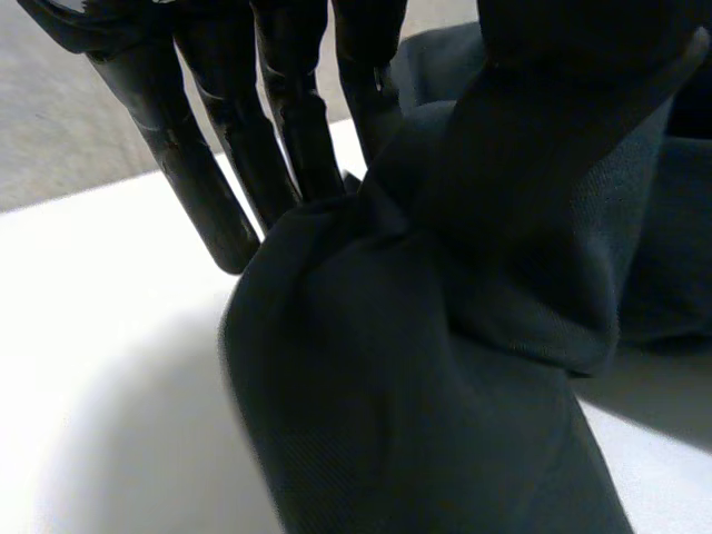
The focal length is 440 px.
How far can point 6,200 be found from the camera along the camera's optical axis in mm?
466

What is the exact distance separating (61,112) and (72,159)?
1.99 inches

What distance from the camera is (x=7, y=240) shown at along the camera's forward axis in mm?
401

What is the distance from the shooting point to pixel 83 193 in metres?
0.502

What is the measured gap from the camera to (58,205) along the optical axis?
47.1cm

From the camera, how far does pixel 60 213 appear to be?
0.452 metres

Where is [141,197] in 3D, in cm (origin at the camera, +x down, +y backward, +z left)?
(-8.1, -48.1, 23.8)

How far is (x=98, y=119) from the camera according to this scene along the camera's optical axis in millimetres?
504

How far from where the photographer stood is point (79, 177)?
1.657ft

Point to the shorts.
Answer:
(423, 389)

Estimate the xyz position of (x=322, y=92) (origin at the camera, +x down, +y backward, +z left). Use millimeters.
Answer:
(-282, -691, 55)

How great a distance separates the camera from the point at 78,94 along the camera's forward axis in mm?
485
